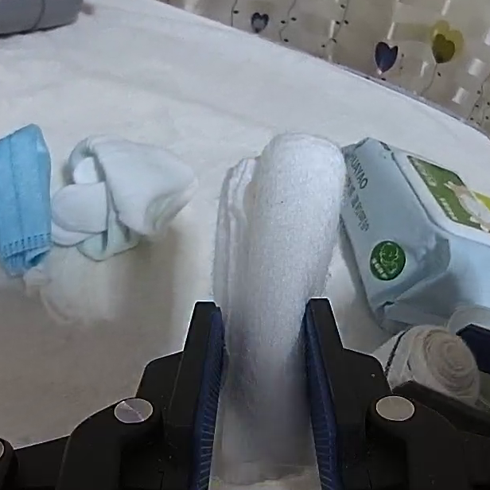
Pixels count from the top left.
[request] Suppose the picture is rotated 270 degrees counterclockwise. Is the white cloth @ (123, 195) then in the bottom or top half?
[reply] top
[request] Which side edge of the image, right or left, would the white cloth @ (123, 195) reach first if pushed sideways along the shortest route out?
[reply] left
